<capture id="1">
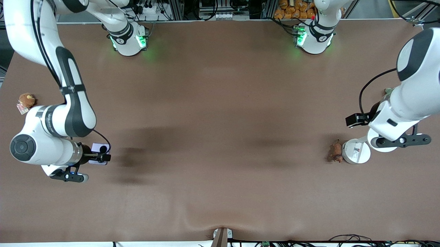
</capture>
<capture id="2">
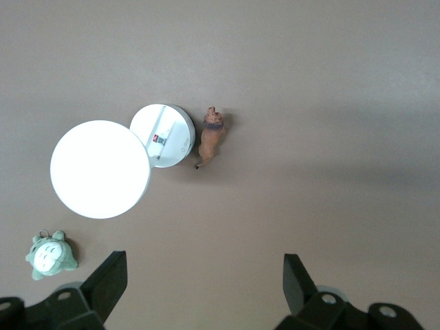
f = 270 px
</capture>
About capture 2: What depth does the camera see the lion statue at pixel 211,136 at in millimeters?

about 446 mm

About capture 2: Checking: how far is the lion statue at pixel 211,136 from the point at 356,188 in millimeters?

about 284 mm

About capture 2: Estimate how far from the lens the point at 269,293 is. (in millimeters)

about 576 mm

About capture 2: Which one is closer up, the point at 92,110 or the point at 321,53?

the point at 321,53

